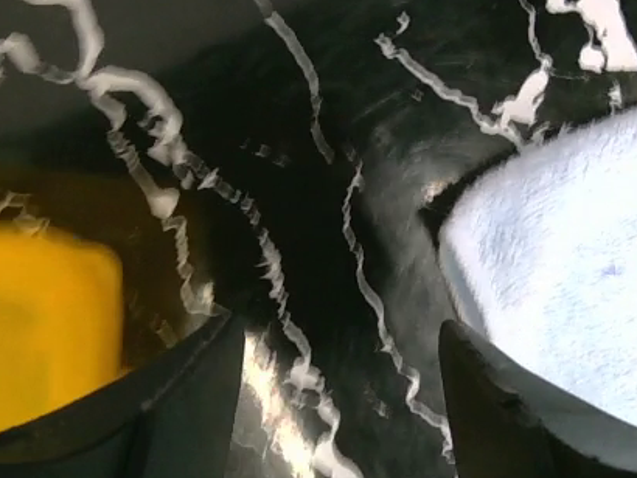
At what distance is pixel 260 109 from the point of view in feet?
0.59

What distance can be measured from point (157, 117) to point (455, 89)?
0.09 metres

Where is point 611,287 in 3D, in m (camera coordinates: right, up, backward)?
(0.095, -0.016, -0.190)

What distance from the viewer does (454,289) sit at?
18.7cm

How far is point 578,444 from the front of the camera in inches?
2.79

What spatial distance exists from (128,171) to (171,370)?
9.4 centimetres

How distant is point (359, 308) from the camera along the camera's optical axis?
19.1 centimetres

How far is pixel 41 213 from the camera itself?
0.18 metres

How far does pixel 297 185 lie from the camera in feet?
0.60

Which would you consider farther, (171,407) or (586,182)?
(586,182)

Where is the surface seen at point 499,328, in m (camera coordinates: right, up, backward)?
(0.057, -0.028, -0.187)

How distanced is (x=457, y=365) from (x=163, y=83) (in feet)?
0.38

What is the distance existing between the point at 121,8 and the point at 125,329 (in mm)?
95

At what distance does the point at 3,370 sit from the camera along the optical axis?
0.622ft

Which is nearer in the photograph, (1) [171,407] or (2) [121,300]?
(1) [171,407]

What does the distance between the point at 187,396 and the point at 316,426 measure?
109 mm

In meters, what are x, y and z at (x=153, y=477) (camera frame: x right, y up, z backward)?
(-0.022, -0.032, -0.081)

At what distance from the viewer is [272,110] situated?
179mm

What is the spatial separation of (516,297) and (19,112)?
0.16m

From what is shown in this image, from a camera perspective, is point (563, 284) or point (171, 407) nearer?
point (171, 407)

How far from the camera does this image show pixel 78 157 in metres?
0.18
